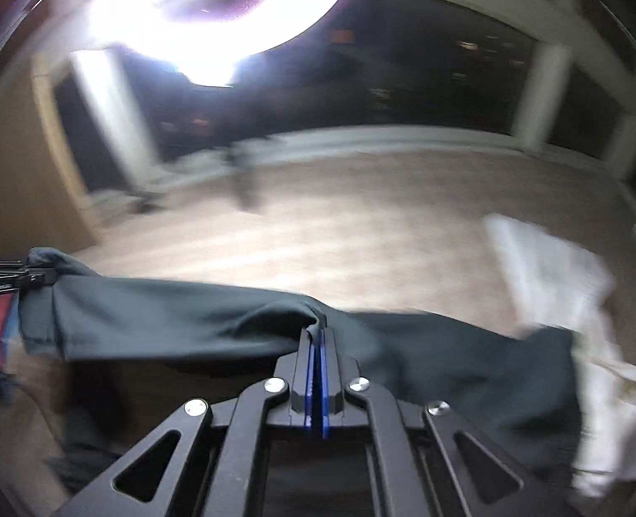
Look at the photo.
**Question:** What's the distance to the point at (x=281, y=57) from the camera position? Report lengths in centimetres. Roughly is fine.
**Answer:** 29 cm

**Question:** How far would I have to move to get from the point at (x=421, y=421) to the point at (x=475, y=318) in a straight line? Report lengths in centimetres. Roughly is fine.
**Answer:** 24 cm

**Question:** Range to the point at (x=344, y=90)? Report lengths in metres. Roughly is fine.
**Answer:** 0.34 m

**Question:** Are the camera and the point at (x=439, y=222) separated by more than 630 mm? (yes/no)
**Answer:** No

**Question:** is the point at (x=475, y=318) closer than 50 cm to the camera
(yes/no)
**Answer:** Yes

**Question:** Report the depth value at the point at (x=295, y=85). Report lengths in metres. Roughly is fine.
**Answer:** 0.33 m

